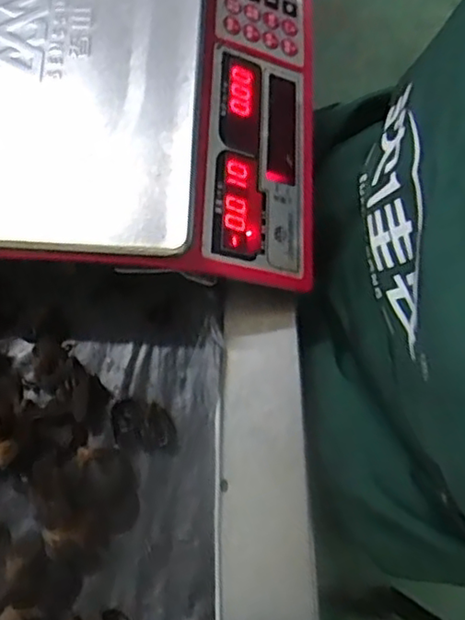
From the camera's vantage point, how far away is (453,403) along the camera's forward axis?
28.9 cm

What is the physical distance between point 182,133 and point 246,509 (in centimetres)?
24.4

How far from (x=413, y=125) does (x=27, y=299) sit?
29.0cm

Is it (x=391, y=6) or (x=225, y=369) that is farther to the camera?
(x=391, y=6)

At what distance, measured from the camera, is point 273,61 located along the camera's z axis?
17.80 inches

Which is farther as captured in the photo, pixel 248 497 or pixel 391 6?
pixel 391 6

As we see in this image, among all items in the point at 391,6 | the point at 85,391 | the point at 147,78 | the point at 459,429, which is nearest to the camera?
the point at 459,429

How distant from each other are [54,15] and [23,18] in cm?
2.2

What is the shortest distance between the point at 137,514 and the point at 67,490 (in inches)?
1.97

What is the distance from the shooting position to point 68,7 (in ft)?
1.278

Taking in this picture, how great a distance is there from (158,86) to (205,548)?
294mm

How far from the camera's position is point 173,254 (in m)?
0.366

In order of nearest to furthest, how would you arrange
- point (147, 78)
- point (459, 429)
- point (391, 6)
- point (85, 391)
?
point (459, 429)
point (147, 78)
point (85, 391)
point (391, 6)

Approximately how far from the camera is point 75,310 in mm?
462

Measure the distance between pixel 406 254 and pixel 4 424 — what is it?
281 mm

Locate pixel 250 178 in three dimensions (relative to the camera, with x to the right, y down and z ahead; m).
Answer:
(0.012, -0.091, 0.427)

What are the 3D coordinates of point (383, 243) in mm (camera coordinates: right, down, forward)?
(80, -38, 352)

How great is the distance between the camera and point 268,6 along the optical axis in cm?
46.0

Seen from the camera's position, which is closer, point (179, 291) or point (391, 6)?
point (179, 291)

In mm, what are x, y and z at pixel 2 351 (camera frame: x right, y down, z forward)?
(-165, 29, 448)

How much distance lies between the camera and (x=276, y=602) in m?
0.430

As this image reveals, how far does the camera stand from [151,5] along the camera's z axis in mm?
392

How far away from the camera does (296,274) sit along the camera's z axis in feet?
1.424
